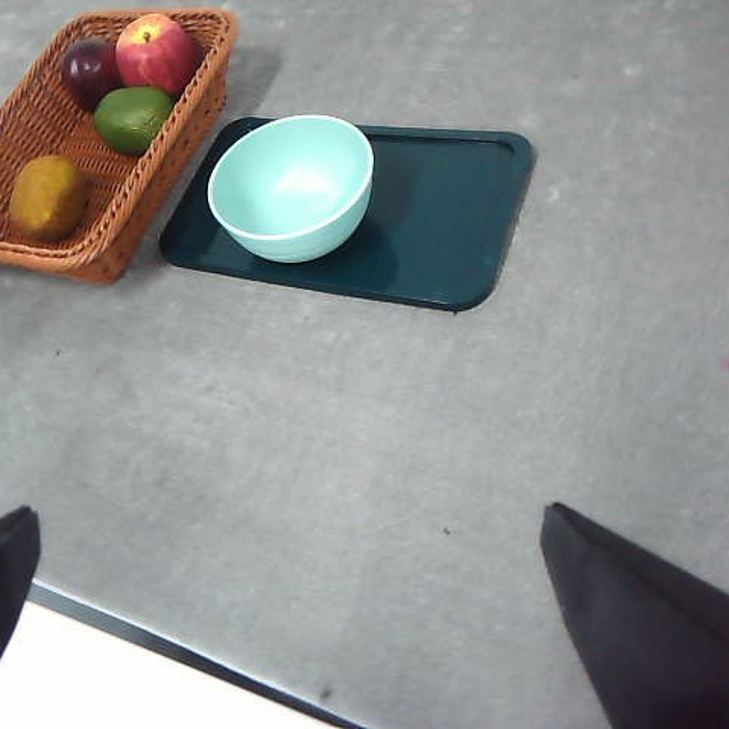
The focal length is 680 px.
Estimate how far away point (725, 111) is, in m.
0.49
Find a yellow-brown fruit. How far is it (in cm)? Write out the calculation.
Location: (47, 196)
Edge pixels: (12, 189), (84, 207)
Span in the image = sqrt((84 - 12)^2 + (207 - 189)^2) = 74 px
Real span: about 5.8 cm
Depth = focal length * real span / span in the image = 680 * 5.8 / 74 = 53.3 cm
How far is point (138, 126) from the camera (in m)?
0.57
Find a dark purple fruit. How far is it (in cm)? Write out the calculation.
Location: (91, 69)
Edge pixels: (68, 86), (115, 57)
Span in the image = sqrt((115 - 68)^2 + (86 - 57)^2) = 55 px
Real span: about 5.1 cm
Depth = focal length * real span / span in the image = 680 * 5.1 / 55 = 63.1 cm
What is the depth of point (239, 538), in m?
0.41
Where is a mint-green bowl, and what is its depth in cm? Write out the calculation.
Location: (293, 184)
Edge pixels: (207, 189), (371, 189)
Span in the image = 371 - 207 = 164 px
Real span: about 11.9 cm
Depth = focal length * real span / span in the image = 680 * 11.9 / 164 = 49.3 cm
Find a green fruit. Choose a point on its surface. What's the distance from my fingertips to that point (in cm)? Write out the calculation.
Where the fingertips would meet: at (295, 527), depth: about 12.3 cm
Green fruit: at (131, 116), depth: about 57.0 cm
Forward = object depth - fingertip depth = 57.0 - 12.3 = 44.7 cm
Right of the fingertips: about -13.3 cm
Down from the fingertips: about -23.4 cm
Straight-line distance = sqrt(forward^2 + right^2 + down^2) = sqrt(44.7^2 + (-13.3)^2 + (-23.4)^2) = 52.2 cm
